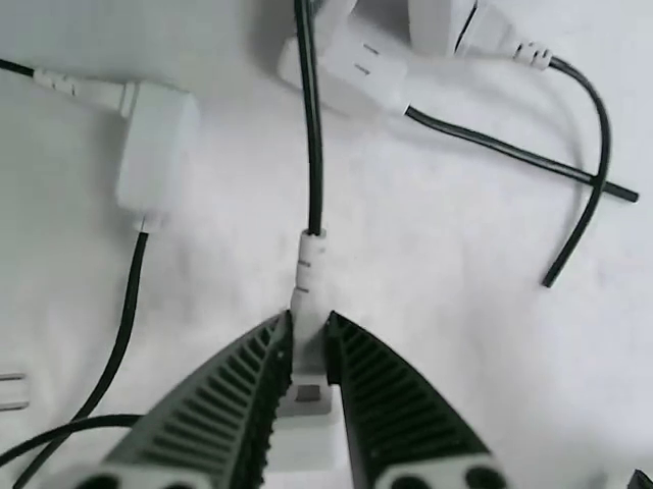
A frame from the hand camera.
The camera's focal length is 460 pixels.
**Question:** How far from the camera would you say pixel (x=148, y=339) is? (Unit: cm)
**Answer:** 20.6 centimeters

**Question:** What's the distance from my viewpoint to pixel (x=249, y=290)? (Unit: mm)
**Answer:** 210 millimeters

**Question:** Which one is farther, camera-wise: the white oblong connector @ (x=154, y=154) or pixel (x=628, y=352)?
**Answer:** pixel (x=628, y=352)

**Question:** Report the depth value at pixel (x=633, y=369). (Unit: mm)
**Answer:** 240 millimeters

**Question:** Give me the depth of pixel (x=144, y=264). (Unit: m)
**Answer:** 0.202 meters

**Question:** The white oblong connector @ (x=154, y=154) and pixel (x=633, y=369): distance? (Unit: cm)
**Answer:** 25.7 centimeters

